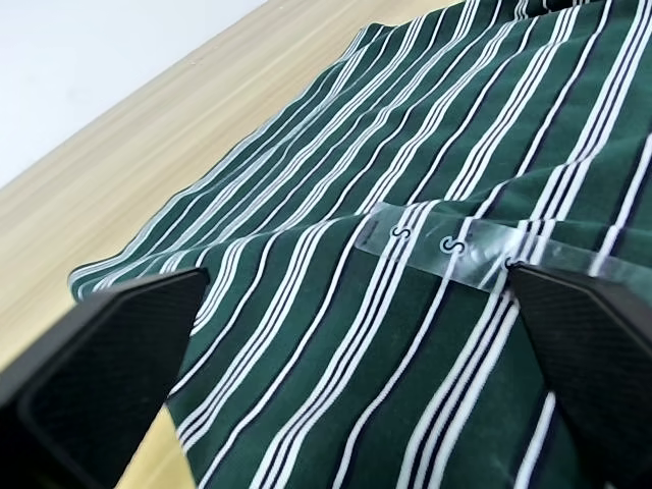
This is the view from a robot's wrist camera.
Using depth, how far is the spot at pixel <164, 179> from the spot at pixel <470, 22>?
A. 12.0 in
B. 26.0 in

A

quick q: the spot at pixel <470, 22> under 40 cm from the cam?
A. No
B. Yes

B

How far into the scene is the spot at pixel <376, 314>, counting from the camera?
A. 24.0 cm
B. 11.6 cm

B

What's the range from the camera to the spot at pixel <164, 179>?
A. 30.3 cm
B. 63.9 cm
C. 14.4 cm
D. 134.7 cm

A

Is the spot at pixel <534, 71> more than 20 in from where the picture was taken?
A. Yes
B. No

B

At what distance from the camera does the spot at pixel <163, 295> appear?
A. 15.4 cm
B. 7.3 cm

B

